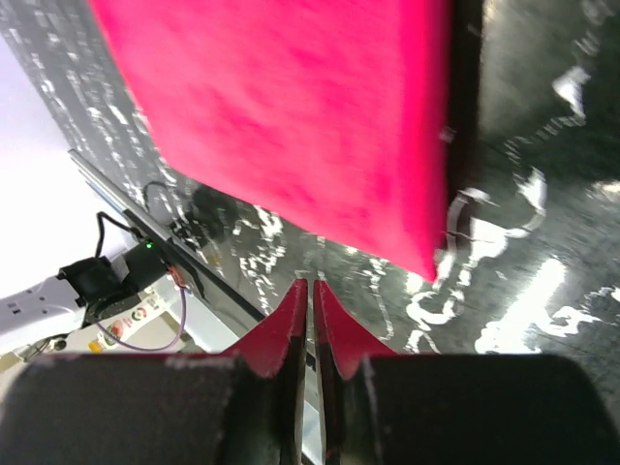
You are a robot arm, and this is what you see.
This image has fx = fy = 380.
Question: Say how far the spot at pixel 472,65 is from the spot at pixel 266,203. (in centimeters) Round it. Just the number.
Answer: 13

Question: Say how far the spot at pixel 409,243 is from the spot at pixel 551,57. (in centimeters) Round it. Just the number.
Answer: 8

Question: Say how far the spot at pixel 160,263 is from the spot at pixel 318,178. (in centimeters) Round it. Just the number.
Answer: 47

Question: Find out if the spot at pixel 409,243 is farther than 35 cm from the camera
Reply YES or NO.
Answer: NO

Question: Can you tell if the spot at pixel 318,178 is more than 10 cm away from the camera? Reply YES or NO.
Answer: YES

Question: Depth order question: does the spot at pixel 597,224 come after the spot at pixel 266,203 going away from the camera? Reply YES or NO.
Answer: NO

Question: what depth is the spot at pixel 551,57 at
(in centimeters) Round it. Just the number.
Answer: 10

Question: Along the viewing direction, how far away is the spot at pixel 160,263 in centimeters? Round it. Just the number.
Answer: 58

